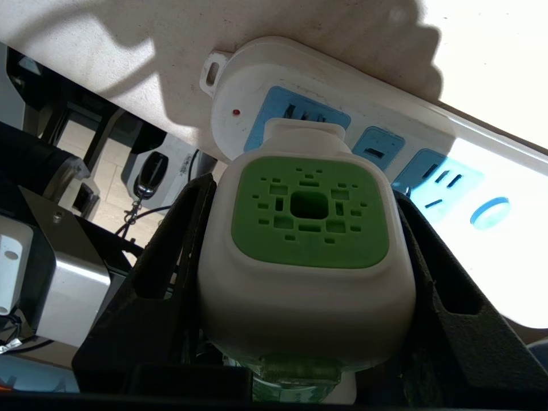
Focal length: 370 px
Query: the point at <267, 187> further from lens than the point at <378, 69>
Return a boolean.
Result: False
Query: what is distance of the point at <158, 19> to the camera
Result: 15.7 cm.
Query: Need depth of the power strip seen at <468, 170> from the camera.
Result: 17.1 cm.
